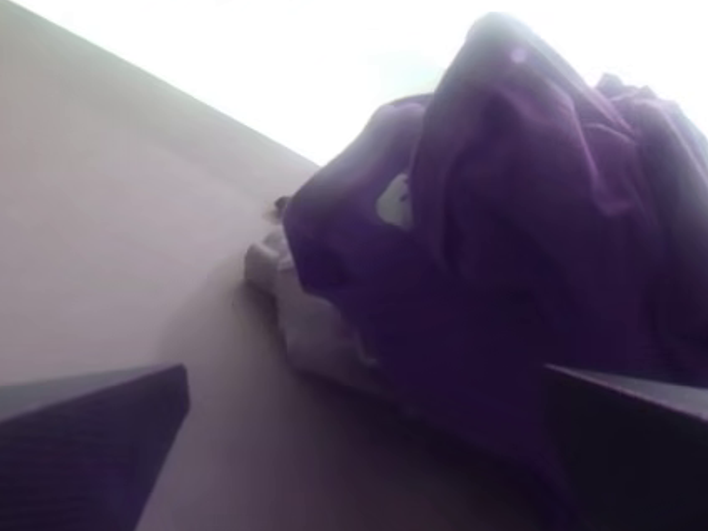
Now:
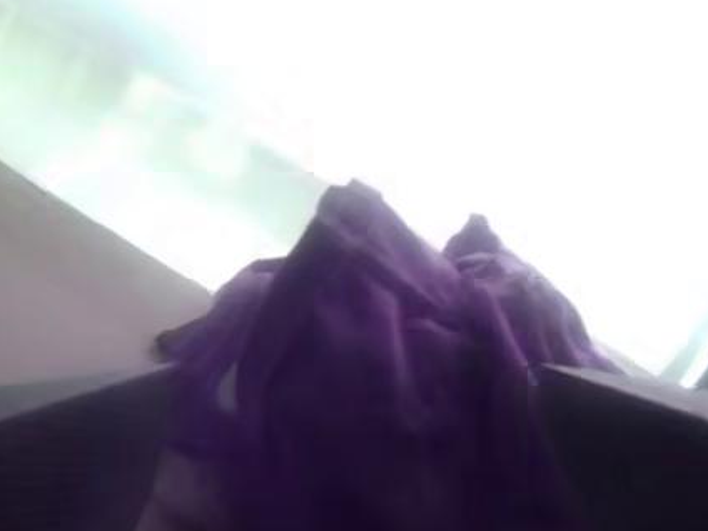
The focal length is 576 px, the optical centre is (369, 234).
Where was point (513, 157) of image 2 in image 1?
[621, 39]
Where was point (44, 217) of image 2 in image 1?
[144, 91]
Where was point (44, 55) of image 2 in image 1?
out of view
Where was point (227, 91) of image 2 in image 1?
out of view
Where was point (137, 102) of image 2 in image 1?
out of view
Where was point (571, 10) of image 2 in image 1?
out of view
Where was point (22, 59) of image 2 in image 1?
out of view
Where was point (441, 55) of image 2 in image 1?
out of view
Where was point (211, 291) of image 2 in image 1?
[320, 163]
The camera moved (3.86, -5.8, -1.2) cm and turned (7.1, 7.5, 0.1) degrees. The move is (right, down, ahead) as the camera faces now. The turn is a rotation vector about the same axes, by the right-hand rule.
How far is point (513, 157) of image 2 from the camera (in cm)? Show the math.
In image 1: (621, 39)
Lens distortion: too large to triangulate
Estimated depth ~ 65.3 cm
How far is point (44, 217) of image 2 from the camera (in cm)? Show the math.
In image 1: (144, 91)
Lens distortion: too large to triangulate
Estimated depth ~ 49.5 cm
